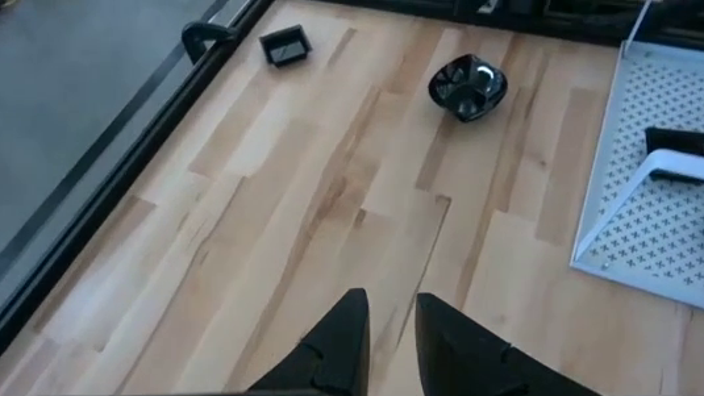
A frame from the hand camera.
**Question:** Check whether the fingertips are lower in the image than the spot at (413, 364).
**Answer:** No.

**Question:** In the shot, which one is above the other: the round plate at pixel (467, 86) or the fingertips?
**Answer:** The round plate at pixel (467, 86).

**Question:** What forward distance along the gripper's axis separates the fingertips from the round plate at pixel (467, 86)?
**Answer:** 42.0 cm.

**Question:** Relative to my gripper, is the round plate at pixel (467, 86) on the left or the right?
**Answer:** Right.

